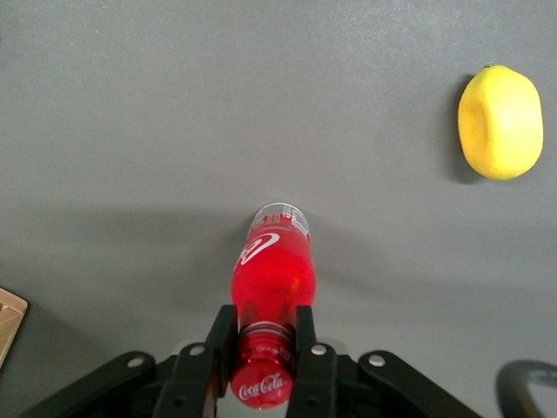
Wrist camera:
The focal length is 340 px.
What distance separates pixel column 30, row 312 from the camera? Measure in centimetres. About 33.4 centimetres
Check whether the distance from the camera to pixel column 484, row 294 exceeds 10 centimetres. True or false? True
Give me the range from the camera to pixel column 217, row 24. Measure in centimetres. About 26.4 centimetres
Pixel column 451, row 287 — depth? Measure in centimetres. About 31.6 centimetres
Where along the depth axis is pixel column 507, row 18, counting from the camera? Measure in centimetres. About 25.8 centimetres
does the camera sit more than 49 centimetres from pixel column 90, row 14
True or false? False
Tell me the distance from the viewpoint to pixel column 490, row 93. Measure in centimetres. About 23.6 centimetres
Tell me how far it is between pixel column 90, row 14 and pixel column 484, row 294. Measure in centimetres. About 42.2 centimetres
